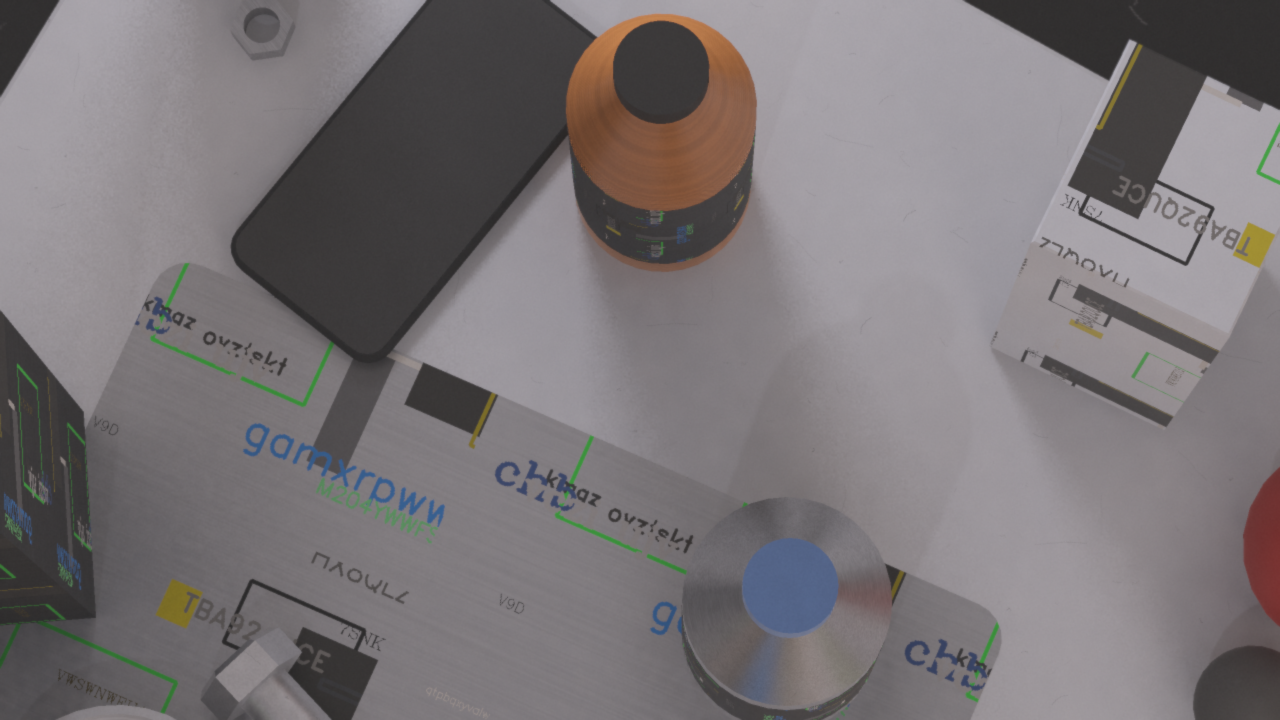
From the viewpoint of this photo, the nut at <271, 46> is 1.56m away.
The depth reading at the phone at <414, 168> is 1.56m.
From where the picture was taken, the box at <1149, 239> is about 1.37m away.
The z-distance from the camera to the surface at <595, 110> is 1.42m.
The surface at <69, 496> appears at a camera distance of 1.49m.
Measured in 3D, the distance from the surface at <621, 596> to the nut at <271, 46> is 0.23m.
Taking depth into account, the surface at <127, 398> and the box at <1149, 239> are 0.38m apart.
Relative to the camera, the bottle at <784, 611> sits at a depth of 1.40m.
